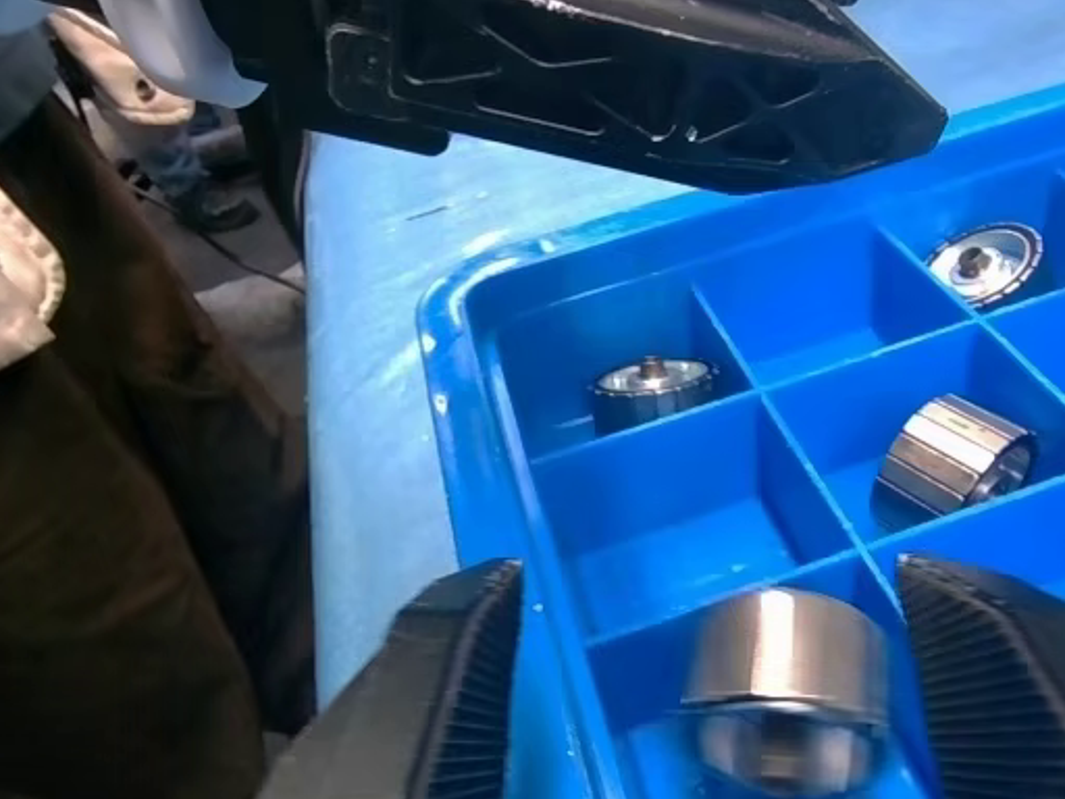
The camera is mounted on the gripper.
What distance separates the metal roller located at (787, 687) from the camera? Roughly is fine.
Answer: 13 cm
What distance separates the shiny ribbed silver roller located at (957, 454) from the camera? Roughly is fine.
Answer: 17 cm
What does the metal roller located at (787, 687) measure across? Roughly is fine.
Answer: 3 cm
